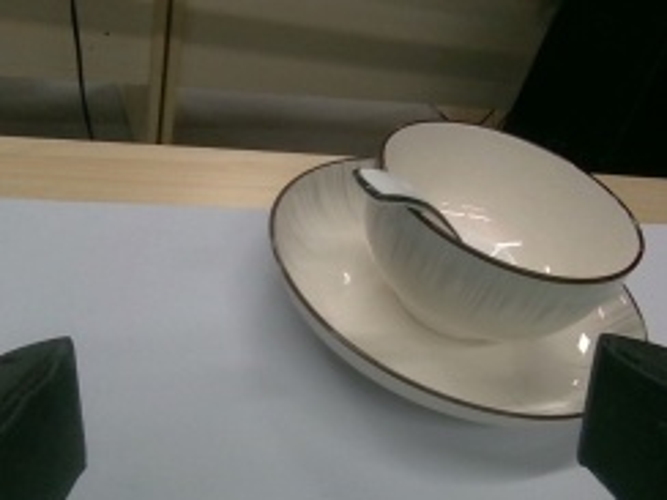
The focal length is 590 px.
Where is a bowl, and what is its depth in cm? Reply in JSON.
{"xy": [504, 239], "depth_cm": 28.6}
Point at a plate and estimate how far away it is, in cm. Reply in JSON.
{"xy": [501, 383], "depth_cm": 26.0}
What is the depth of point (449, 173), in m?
0.281
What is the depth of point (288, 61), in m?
1.459
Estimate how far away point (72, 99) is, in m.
1.706
